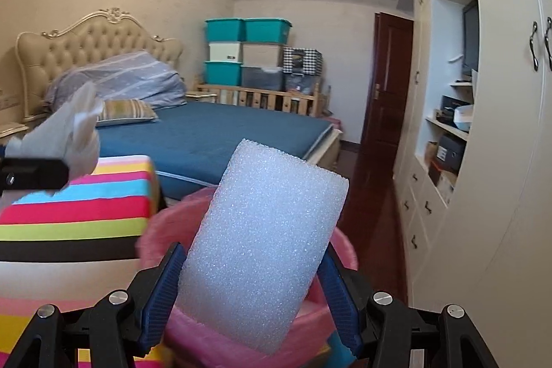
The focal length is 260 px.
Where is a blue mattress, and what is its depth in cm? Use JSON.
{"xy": [193, 140], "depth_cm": 117.8}
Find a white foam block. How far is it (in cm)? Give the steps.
Pixel: (259, 246)
Edge pixels: (203, 220), (316, 271)
Span in pixels = sqrt((316 - 203)**2 + (271 - 220)**2) = 124 px
True span ~ 5.1 cm
Depth = focal length * true span / span in pixels = 260 * 5.1 / 124 = 10.7 cm
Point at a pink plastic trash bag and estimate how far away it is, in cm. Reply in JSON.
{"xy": [193, 341], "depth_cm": 18.1}
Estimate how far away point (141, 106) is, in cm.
150.7
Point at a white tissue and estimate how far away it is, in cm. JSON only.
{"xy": [68, 136], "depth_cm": 12.4}
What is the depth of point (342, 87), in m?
3.592
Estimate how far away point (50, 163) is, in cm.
11.8
